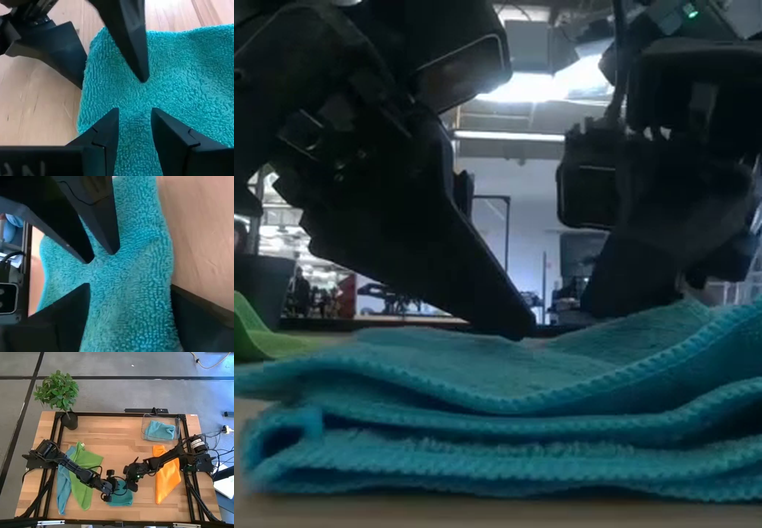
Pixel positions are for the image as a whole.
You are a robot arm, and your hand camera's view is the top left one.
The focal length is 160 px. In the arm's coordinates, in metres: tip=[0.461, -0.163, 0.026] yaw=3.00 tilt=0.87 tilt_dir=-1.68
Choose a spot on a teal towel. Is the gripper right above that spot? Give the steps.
Teal towel: pixel (196, 88)
Going straight down, the gripper lands at: (134, 124)
Gap right in the image ≈ 0.056 m
Gap up in the image ≈ 0.031 m
Image right, in the arm's axes = (cos(yaw), sin(yaw)) = (cos(3.00), sin(3.00)) = (-0.990, 0.141)
Image up, in the arm's axes = (-sin(yaw), cos(yaw)) = (-0.141, -0.990)
Move = gap right * image right + gap up * image up = 0.056 * (-0.990, 0.141) + 0.031 * (-0.141, -0.990) = (-0.060, -0.023) m
Target = tip + move = (0.461, -0.163) + (-0.060, -0.023) = (0.401, -0.186) m
Length of the move = sqrt((-0.060)^2 + (-0.023)^2) = 0.064 m
Lined up (within 0.02 m)? 0.064 >= 0.02, so no
